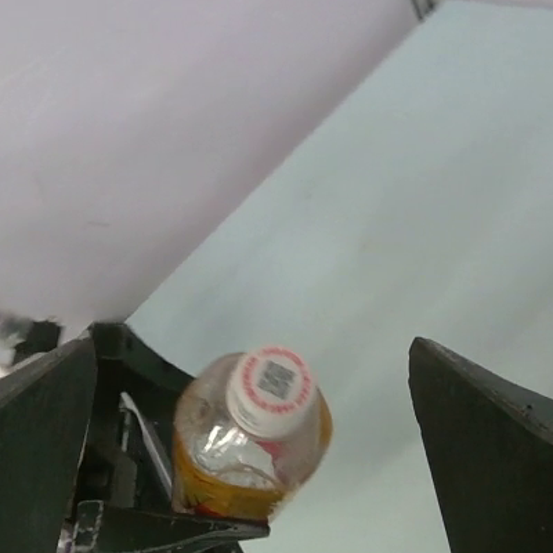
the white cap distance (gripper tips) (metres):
0.048
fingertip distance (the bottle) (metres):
0.056
